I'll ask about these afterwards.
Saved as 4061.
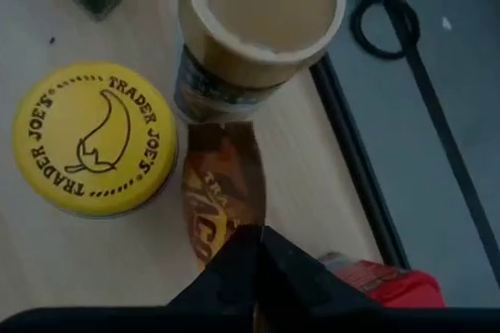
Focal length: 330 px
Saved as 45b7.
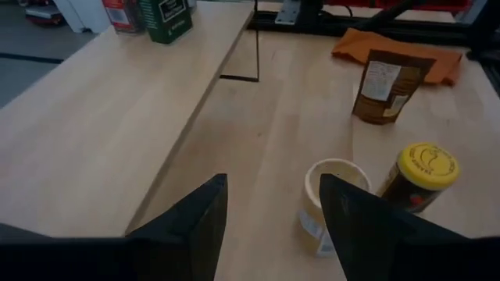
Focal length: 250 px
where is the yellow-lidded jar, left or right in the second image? right
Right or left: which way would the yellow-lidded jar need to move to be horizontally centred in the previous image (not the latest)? right
